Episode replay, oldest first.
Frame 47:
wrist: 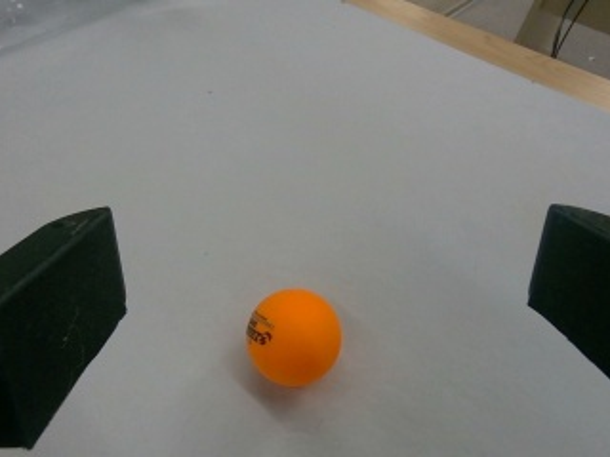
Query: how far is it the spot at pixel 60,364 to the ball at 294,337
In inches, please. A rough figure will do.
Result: 4 in
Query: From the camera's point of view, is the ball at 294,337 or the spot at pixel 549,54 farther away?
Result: the spot at pixel 549,54
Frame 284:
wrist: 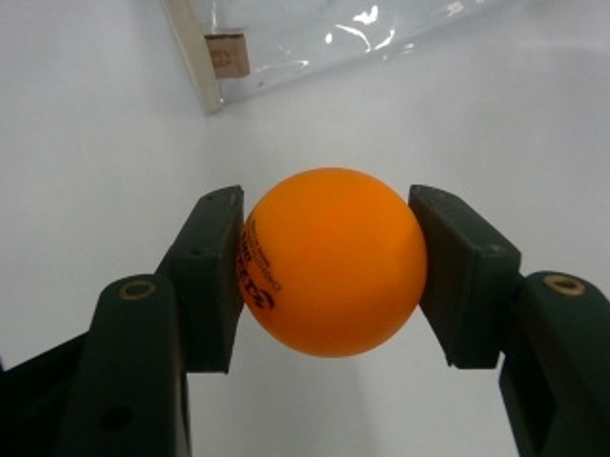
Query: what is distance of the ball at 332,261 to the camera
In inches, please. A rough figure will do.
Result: 3 in
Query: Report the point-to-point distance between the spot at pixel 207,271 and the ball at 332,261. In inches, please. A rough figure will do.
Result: 1 in
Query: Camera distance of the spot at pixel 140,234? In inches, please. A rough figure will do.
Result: 9 in
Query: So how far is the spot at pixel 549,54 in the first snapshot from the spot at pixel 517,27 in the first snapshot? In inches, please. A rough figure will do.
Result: 5 in
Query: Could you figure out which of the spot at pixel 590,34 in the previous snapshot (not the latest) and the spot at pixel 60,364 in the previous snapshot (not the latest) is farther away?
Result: the spot at pixel 590,34 in the previous snapshot (not the latest)
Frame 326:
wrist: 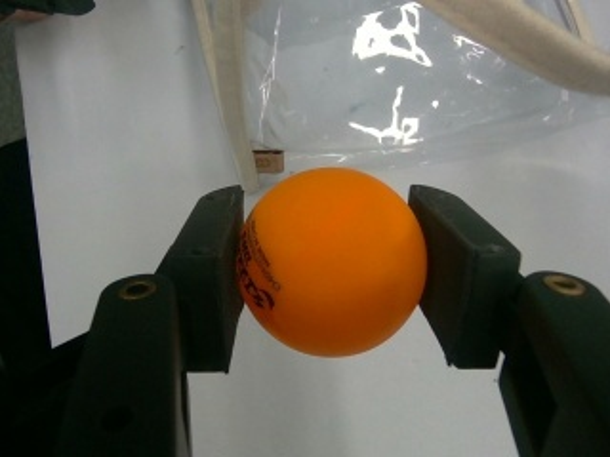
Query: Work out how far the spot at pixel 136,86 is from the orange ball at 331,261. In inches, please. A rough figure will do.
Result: 11 in
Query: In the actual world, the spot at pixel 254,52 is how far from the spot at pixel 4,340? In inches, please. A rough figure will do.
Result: 14 in
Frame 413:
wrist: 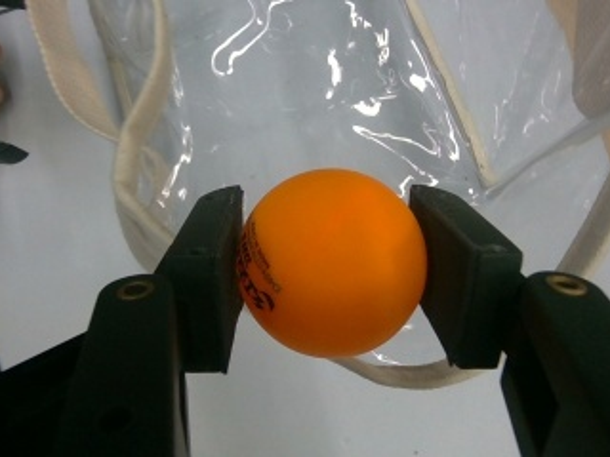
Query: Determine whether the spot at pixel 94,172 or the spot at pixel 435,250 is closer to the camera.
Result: the spot at pixel 435,250
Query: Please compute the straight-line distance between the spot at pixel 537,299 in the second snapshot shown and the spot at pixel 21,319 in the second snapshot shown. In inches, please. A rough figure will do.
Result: 11 in
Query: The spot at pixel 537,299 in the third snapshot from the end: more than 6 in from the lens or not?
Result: no
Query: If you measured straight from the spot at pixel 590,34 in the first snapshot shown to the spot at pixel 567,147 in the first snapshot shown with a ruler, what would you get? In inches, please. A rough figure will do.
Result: 50 in
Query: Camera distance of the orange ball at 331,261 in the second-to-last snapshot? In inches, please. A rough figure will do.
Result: 3 in
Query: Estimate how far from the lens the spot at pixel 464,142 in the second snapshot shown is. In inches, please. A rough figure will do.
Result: 9 in
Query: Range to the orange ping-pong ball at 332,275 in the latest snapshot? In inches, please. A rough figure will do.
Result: 3 in
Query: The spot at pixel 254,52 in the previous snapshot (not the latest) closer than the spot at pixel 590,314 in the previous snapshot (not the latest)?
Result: no
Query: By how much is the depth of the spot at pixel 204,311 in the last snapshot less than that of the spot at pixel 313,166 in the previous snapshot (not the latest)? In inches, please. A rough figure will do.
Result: 8 in
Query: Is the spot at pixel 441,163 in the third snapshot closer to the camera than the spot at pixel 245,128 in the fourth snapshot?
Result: yes
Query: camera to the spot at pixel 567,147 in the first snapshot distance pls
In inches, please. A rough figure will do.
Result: 12 in
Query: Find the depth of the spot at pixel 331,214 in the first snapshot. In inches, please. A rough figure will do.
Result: 10 in
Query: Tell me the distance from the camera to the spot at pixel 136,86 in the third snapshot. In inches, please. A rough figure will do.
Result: 12 in
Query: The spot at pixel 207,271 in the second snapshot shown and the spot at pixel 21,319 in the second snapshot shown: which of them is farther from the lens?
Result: the spot at pixel 21,319 in the second snapshot shown
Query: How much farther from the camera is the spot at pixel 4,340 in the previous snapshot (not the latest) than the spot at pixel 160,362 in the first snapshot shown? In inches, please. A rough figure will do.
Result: 8 in
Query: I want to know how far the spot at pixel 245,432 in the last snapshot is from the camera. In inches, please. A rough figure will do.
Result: 12 in
